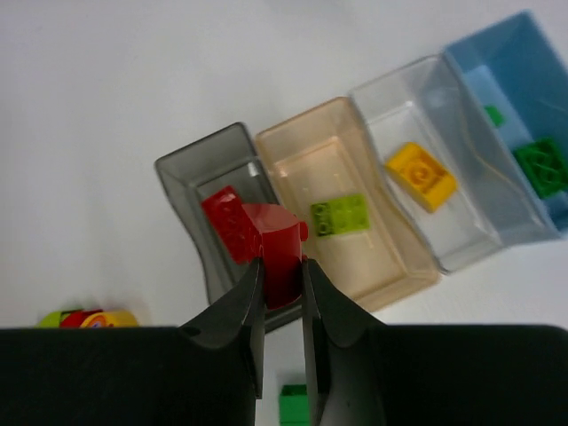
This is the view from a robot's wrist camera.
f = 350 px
**Question:** Can I get the width of the green lego at (x=342, y=215)? (in inches)
**Answer:** 1.2

**Question:** Depth to the blue bin at (x=511, y=71), please. (in inches)
**Answer:** 12.1

**Question:** How much distance separates the camera from the green lego at (x=342, y=215)? (in inches)
**Answer:** 11.9

**Question:** Figure out the length of the green lego at (x=342, y=215). (in inches)
**Answer:** 1.8

**Question:** Based on this photo, what's the distance between the green lego at (x=342, y=215) and the blue bin at (x=511, y=71)? (in inches)
**Answer:** 7.8

